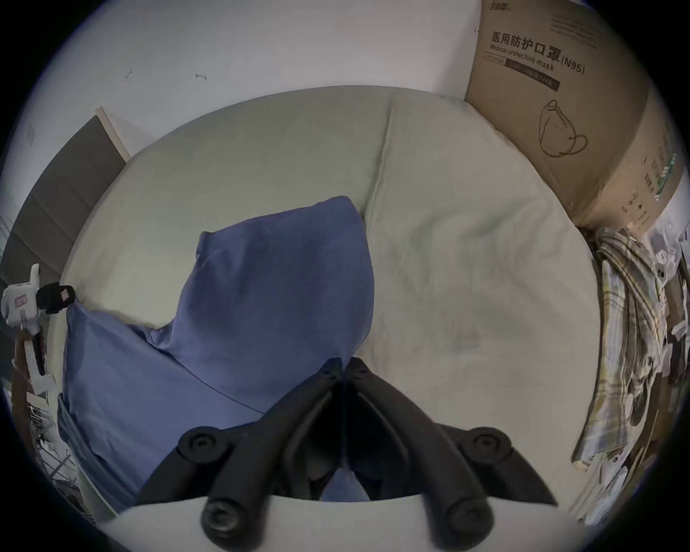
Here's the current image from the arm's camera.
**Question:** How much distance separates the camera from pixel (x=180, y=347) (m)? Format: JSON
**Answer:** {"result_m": 0.133}

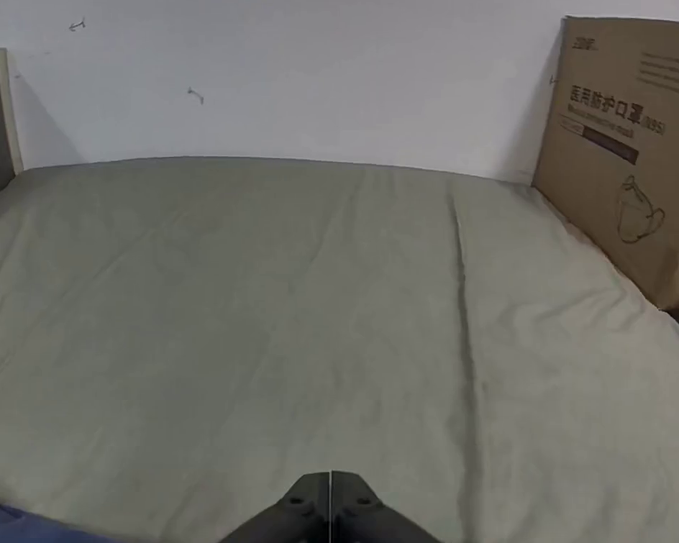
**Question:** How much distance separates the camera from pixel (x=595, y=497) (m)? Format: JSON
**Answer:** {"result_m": 0.271}

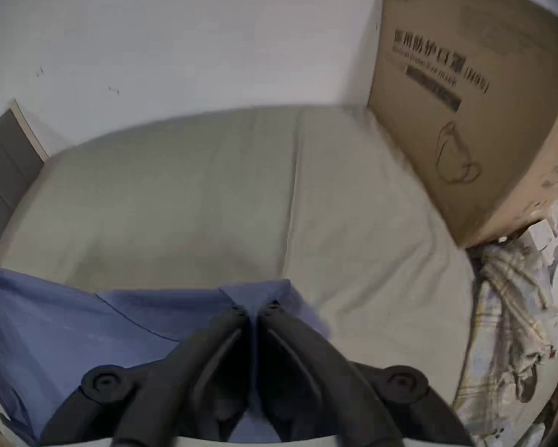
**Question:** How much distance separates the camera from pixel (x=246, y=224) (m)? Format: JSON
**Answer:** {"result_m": 0.380}

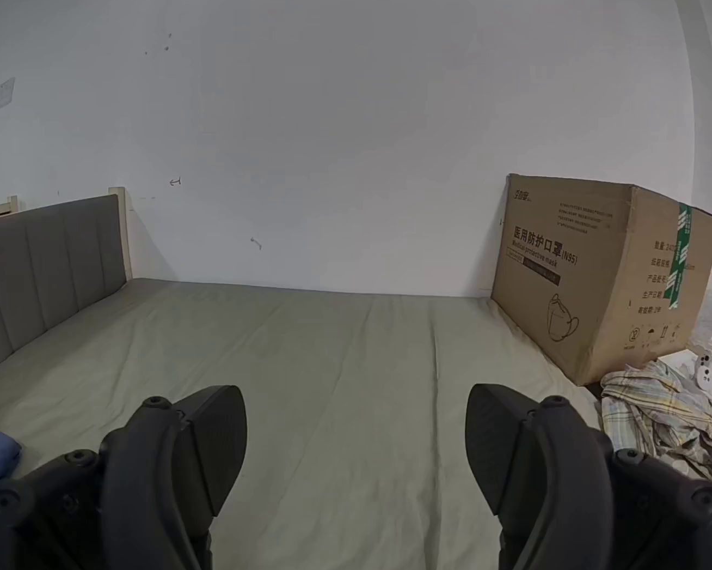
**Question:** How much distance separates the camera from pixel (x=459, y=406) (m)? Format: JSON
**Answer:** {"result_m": 0.577}

